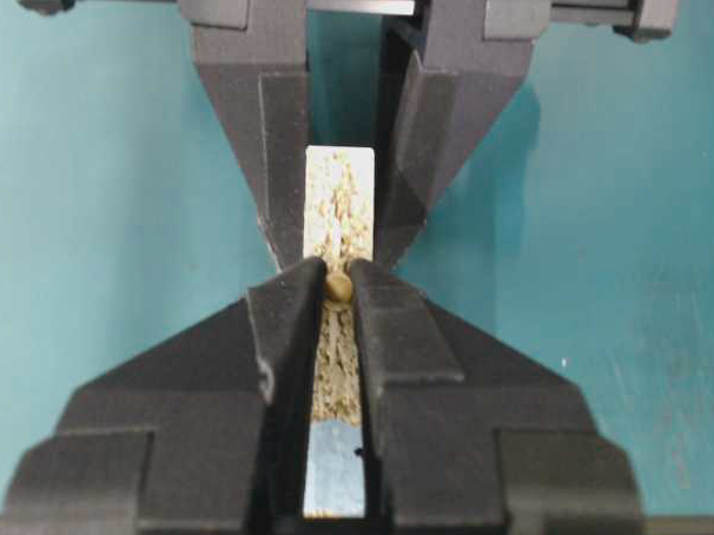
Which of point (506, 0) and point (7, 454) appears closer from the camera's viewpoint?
point (506, 0)

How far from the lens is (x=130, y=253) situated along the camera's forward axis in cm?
21.8

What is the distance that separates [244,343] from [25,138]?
148mm

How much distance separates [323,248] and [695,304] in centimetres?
12.5

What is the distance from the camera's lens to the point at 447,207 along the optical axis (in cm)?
22.4

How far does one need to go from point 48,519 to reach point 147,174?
0.542 ft

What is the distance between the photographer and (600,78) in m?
0.234

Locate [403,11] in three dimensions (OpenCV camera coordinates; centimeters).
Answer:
(1.0, -5.3, 15.9)

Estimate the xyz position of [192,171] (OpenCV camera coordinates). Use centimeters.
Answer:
(-4.8, -2.8, 22.1)

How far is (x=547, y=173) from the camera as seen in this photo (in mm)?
230

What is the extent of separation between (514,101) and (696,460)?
119 millimetres

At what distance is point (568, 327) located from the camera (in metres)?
0.226

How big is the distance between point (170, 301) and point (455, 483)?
0.526 ft

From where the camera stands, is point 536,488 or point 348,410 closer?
point 536,488

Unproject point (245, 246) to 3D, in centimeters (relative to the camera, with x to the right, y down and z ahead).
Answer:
(-3.2, -0.6, 22.1)

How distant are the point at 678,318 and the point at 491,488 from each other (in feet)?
0.592

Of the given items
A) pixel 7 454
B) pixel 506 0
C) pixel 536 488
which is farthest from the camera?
pixel 7 454

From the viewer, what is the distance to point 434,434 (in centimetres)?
7.7

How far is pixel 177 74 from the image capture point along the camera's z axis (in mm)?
223

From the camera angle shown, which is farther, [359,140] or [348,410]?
[359,140]

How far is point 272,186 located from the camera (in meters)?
0.165

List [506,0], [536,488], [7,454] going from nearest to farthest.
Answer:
1. [536,488]
2. [506,0]
3. [7,454]

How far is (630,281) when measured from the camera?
0.230 m
